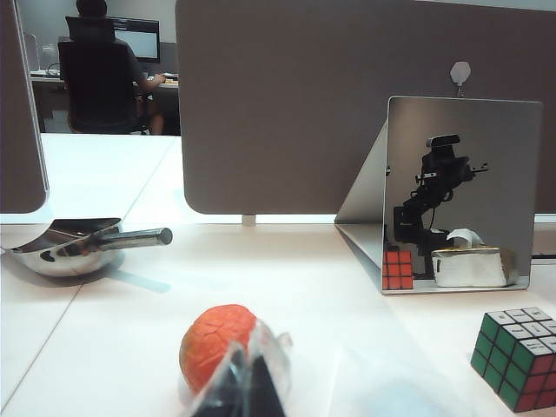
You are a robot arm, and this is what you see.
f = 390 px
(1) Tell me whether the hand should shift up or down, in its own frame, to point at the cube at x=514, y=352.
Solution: Go down.
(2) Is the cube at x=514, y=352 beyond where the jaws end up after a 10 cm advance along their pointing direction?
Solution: Yes.
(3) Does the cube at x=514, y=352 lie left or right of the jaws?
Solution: My answer: right.
